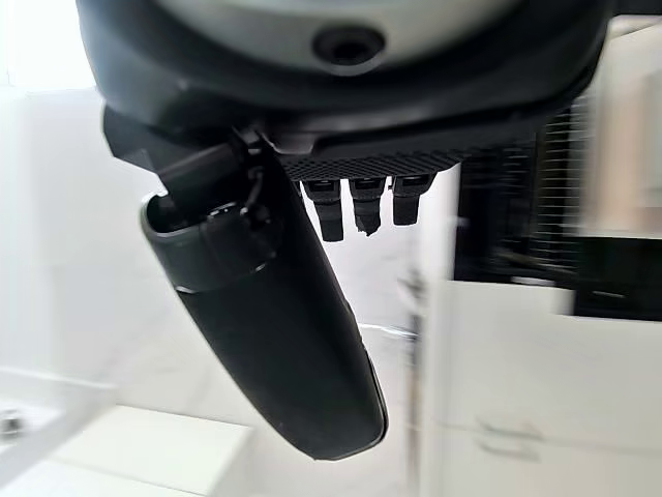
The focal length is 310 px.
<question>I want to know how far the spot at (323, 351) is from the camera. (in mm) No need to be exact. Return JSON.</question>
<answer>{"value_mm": 70}</answer>
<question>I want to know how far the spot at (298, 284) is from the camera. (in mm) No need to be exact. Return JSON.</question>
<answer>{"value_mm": 65}</answer>
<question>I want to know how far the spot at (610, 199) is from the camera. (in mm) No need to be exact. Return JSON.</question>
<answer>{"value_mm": 653}</answer>
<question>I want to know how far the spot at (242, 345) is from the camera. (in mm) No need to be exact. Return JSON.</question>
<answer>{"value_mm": 66}</answer>
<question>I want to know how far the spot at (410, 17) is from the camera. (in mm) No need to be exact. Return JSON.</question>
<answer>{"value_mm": 40}</answer>
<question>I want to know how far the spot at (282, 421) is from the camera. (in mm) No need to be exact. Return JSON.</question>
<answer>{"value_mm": 78}</answer>
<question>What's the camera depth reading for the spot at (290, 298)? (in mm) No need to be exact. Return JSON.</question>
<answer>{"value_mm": 64}</answer>
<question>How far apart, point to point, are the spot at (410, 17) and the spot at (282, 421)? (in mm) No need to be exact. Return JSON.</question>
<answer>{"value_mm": 85}</answer>
